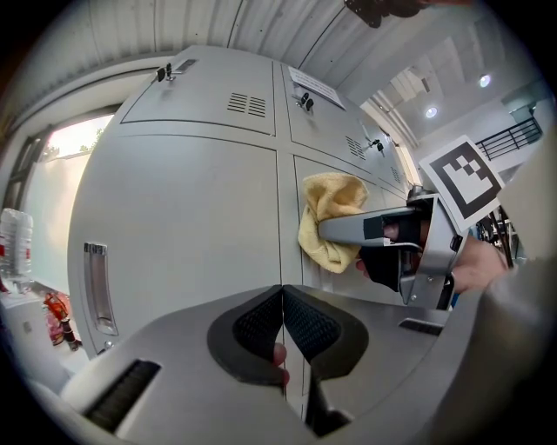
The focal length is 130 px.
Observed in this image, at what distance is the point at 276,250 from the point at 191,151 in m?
0.167

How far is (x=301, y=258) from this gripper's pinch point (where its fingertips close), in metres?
0.064

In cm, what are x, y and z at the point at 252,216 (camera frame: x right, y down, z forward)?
(-3.2, -0.6, 15.4)

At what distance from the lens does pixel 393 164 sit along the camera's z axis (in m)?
0.441

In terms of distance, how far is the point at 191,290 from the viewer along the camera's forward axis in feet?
0.367

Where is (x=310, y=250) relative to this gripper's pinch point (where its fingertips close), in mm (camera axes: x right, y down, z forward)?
(30, -18, 49)

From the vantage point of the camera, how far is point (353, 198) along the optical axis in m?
0.140

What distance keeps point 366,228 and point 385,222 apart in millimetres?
17

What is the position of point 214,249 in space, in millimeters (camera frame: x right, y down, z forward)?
(-69, 30, 130)

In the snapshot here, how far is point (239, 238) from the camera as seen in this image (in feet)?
0.471

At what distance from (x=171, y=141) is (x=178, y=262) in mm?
153

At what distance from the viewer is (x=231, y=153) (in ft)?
0.520

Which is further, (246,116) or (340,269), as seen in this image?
(246,116)

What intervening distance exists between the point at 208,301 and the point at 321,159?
0.277m

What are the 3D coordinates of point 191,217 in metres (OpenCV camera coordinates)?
(-0.095, -0.005, 0.126)

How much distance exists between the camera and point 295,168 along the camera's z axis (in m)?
0.196

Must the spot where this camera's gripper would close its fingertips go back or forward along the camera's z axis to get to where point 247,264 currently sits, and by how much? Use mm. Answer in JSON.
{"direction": "forward", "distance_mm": 31}

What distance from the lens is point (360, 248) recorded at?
0.484ft

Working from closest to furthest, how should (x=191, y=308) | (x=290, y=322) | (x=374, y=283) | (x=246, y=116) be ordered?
(x=290, y=322), (x=191, y=308), (x=246, y=116), (x=374, y=283)

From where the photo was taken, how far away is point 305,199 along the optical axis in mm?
191

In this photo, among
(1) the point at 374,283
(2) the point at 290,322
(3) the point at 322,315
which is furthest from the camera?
(1) the point at 374,283

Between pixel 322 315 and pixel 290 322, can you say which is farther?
pixel 290 322

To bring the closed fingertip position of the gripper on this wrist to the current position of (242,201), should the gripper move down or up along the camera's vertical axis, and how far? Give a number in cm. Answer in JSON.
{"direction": "up", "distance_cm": 7.9}

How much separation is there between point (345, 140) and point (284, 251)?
1.060ft

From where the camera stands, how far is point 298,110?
23.8cm

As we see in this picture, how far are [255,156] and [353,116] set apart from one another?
48.7 cm

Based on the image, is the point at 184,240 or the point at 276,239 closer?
the point at 184,240
